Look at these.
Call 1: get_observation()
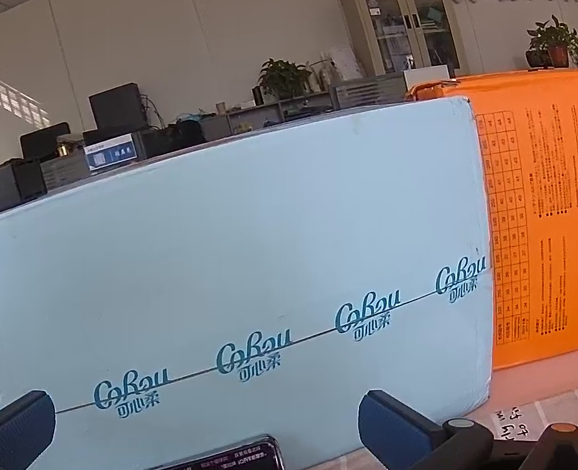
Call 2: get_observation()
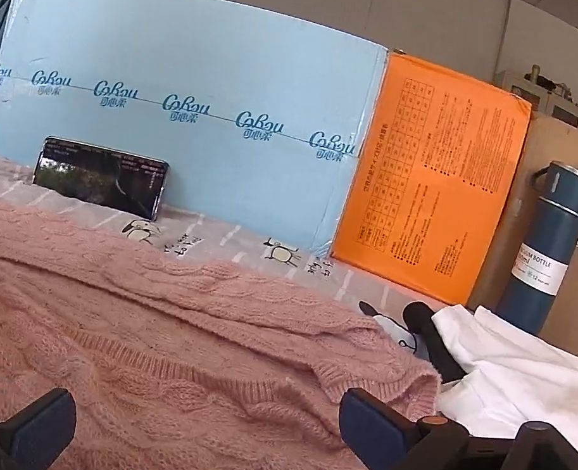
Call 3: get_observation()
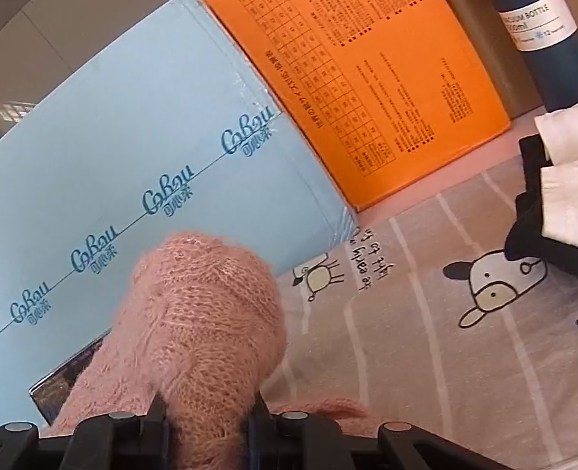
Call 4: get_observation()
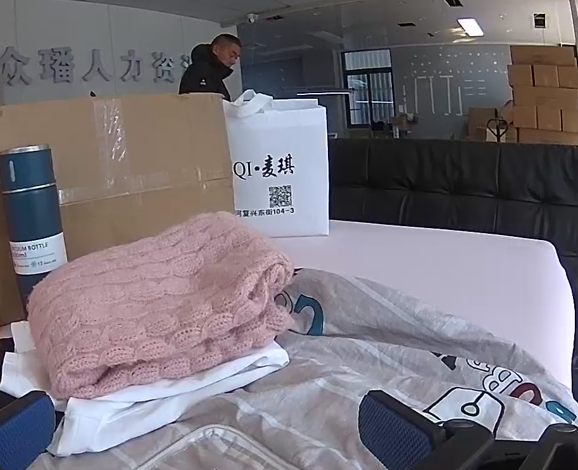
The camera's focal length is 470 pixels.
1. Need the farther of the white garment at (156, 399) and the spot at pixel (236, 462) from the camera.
the white garment at (156, 399)
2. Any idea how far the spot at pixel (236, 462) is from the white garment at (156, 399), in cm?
9.3 centimeters
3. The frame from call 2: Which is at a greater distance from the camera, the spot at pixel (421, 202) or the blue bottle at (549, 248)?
the spot at pixel (421, 202)
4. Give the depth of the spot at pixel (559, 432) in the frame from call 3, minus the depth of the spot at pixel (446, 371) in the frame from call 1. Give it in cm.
-20.9 centimeters
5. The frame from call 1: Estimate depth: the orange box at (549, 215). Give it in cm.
41.6 centimeters
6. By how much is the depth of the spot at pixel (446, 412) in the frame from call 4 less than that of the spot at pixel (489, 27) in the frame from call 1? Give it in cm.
352.7 centimeters
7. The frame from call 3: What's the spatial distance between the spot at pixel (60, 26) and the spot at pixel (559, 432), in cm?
446.5 centimeters
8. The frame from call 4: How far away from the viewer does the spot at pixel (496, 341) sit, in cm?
35.4 centimeters
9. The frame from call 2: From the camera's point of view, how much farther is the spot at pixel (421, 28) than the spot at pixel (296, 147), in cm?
327.8 centimeters
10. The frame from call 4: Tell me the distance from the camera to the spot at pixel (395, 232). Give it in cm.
95.8 centimeters
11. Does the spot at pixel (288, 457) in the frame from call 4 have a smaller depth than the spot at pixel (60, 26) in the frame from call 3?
yes
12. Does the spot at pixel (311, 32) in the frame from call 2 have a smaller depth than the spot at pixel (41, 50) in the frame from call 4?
yes
